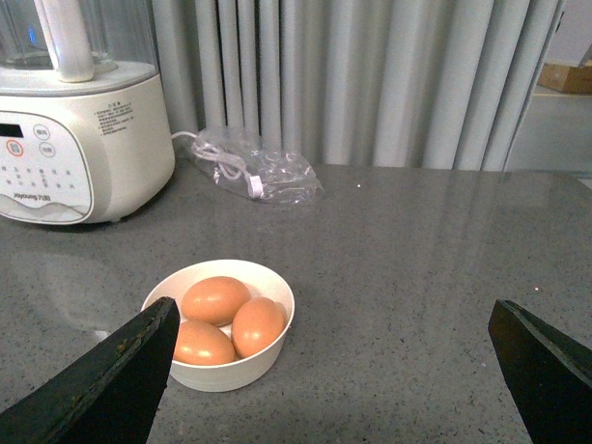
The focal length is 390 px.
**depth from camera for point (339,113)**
661 millimetres

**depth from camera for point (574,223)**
521 millimetres

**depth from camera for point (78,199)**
430 millimetres

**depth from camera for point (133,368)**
78 millimetres

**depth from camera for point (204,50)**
600 millimetres

